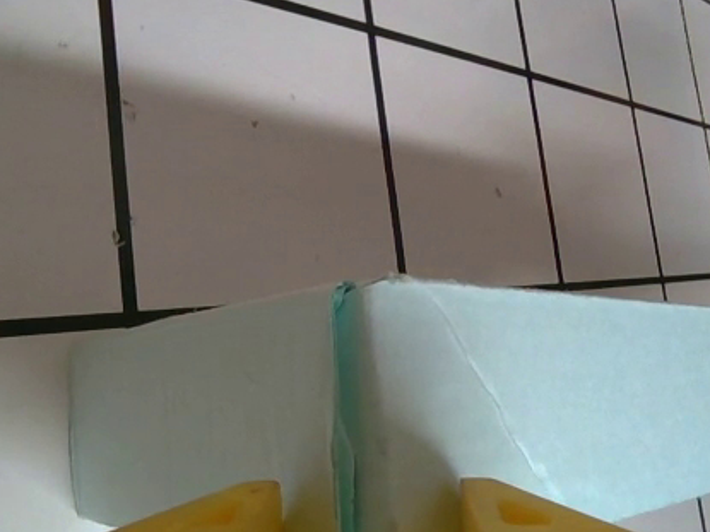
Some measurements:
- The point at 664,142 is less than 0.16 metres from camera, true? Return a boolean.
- false
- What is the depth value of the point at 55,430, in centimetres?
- 15.6 centimetres
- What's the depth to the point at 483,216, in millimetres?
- 275 millimetres
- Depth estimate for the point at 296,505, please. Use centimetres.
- 9.3 centimetres
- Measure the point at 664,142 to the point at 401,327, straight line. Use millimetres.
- 366 millimetres
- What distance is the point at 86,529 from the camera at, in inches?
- 6.2 inches
